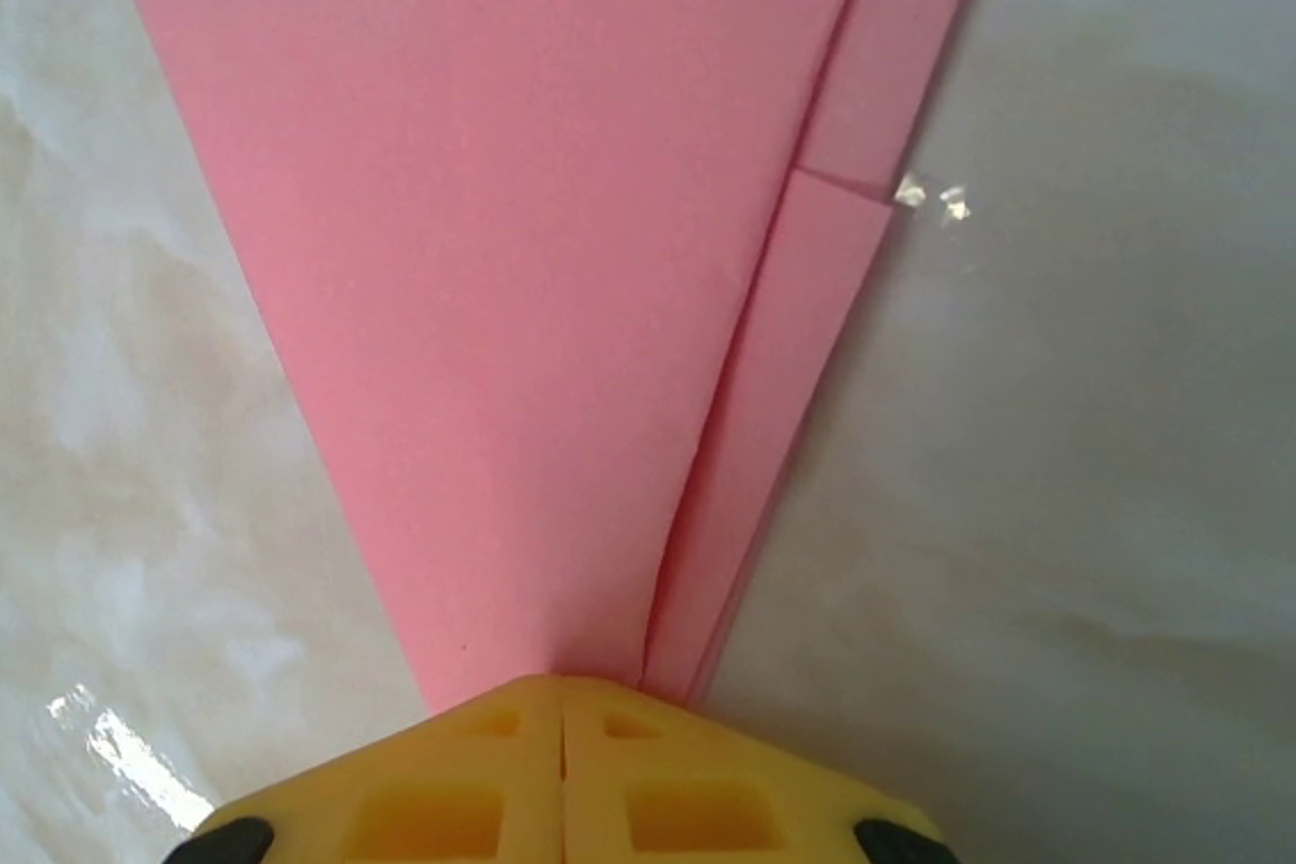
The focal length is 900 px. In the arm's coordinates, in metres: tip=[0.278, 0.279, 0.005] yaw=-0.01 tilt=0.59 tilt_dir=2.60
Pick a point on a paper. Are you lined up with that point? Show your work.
Paper: pixel (497, 72)
Where the gripper would land: (571, 723)
Offset right in the picture ≈ -0.005 m
Offset up in the picture ≈ 0.065 m
Picture right, in the arm's axes = (cos(yaw), sin(yaw)) = (cos(-0.01), sin(-0.01)) = (1.000, -0.010)
Picture up, in the arm's axes = (-sin(yaw), cos(yaw)) = (0.010, 1.000)
Move = offset right × picture right + offset up × picture up = -0.005 × (1.000, -0.010) + 0.065 × (0.010, 1.000) = (-0.004, 0.065) m
Goal = tip + move = (0.278, 0.279) + (-0.004, 0.065) = (0.274, 0.344) m
Length of the move = √((-0.004)² + 0.065²) = 0.065 m
Lined up (within 0.02 m)? 0.065 ≥ 0.02, so no
